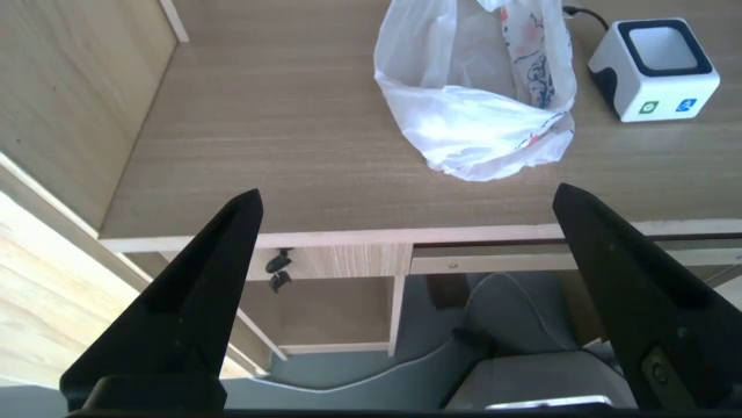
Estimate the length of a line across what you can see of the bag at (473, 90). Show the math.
True size ≈ 20.3 cm
Endpoints: (383, 90), (575, 90)
Size in the image = 575 - 383 = 192 px
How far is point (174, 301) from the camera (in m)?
0.082
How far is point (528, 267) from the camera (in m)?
0.517
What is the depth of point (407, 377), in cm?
97.7
